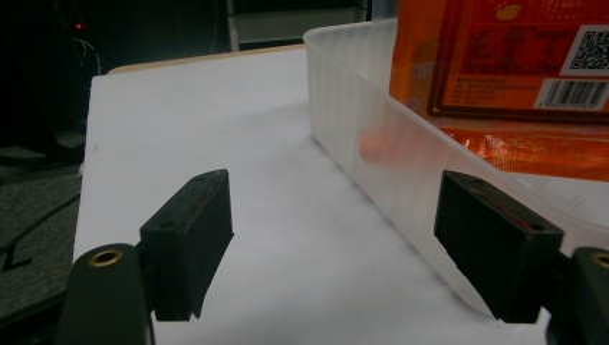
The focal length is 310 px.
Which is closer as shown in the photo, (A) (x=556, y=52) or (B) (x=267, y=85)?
(A) (x=556, y=52)

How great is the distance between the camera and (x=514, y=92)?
19.5cm

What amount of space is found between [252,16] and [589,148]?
1651 mm

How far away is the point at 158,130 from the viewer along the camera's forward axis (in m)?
0.306

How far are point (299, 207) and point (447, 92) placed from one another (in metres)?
0.129

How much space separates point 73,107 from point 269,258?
58.01 inches

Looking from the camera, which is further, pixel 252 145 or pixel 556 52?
pixel 252 145

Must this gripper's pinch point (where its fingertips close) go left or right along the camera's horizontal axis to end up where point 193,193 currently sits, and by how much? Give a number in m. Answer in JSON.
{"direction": "left", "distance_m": 0.039}

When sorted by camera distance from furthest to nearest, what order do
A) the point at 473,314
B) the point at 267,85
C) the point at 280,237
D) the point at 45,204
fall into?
the point at 45,204, the point at 267,85, the point at 280,237, the point at 473,314

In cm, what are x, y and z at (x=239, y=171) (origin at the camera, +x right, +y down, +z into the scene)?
(-5.5, -0.1, 26.4)

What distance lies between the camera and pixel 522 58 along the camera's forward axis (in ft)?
0.609

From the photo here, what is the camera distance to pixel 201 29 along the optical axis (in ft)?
5.201

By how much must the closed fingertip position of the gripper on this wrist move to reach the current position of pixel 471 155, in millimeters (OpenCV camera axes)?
(62, -15, 20)

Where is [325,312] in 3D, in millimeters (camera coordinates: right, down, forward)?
(12, 80, 177)

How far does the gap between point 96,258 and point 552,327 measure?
0.335 feet

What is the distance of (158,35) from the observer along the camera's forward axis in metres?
1.498

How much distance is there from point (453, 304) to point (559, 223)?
0.100m

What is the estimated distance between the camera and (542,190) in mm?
244

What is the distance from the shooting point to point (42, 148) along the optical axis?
3.843 feet

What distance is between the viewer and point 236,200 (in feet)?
0.787

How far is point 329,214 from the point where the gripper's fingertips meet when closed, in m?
0.121

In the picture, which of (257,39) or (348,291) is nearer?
(348,291)

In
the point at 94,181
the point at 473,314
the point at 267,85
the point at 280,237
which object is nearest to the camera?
the point at 473,314

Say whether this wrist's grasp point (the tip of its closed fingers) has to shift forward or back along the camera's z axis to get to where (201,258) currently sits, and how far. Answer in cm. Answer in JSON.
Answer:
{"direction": "back", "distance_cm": 3.7}

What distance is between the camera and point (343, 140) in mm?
248

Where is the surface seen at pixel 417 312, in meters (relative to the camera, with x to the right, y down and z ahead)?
(0.065, 0.081, 0.179)

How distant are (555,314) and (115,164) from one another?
0.970 ft
